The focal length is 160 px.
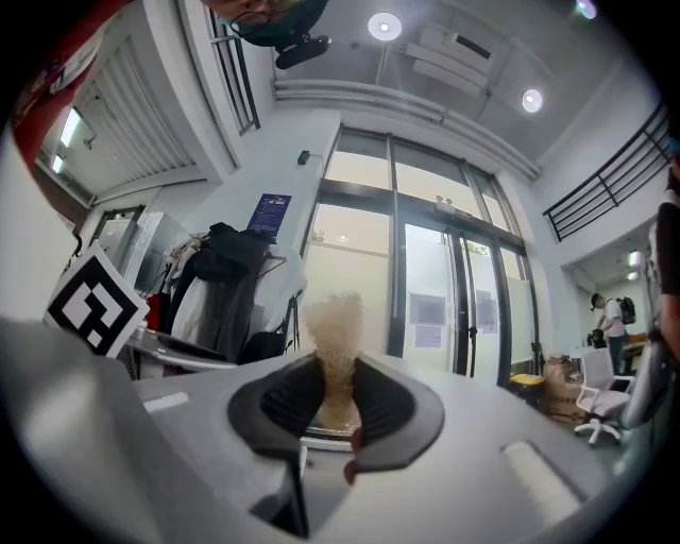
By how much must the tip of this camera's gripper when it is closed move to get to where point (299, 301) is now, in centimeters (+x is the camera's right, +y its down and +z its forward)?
(-24.5, 11.8, 79.7)

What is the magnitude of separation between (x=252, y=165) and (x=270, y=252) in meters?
1.423

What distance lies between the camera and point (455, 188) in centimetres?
223.7

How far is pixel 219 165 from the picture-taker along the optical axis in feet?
4.136

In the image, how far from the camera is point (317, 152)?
164.0 cm

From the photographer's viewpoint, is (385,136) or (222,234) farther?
(385,136)

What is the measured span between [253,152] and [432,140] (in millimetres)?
3227

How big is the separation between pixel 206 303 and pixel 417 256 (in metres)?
1.864

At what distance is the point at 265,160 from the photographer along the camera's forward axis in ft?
5.070

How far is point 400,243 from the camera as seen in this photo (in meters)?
1.657

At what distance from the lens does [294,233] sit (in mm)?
1258

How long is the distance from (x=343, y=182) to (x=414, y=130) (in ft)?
7.076

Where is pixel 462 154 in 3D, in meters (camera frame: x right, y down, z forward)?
(2.544, -2.483, 2.430)

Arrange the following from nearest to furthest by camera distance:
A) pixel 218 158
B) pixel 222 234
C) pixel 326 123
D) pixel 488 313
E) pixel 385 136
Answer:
pixel 222 234, pixel 218 158, pixel 488 313, pixel 326 123, pixel 385 136

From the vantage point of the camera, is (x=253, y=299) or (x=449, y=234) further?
(x=449, y=234)

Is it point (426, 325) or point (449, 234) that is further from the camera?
point (449, 234)

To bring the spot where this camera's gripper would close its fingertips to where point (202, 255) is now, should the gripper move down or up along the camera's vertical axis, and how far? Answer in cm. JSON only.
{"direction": "up", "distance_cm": 13.6}

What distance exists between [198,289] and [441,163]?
12.937 ft

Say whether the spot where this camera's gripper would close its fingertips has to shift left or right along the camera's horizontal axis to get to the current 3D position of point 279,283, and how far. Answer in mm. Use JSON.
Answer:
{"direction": "left", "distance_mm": 341}

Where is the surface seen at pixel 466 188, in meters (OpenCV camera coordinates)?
(2.305, -1.544, 2.307)

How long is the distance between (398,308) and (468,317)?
2.851 ft

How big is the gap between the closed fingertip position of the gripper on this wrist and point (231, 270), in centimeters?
79.0

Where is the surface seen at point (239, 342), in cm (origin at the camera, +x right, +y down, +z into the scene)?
(-48.7, 33.6, 64.4)

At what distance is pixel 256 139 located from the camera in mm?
1710

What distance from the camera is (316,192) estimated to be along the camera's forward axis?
169.6 cm

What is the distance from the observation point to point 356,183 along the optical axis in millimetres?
1817

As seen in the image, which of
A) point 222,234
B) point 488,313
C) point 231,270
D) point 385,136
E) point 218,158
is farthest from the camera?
point 385,136
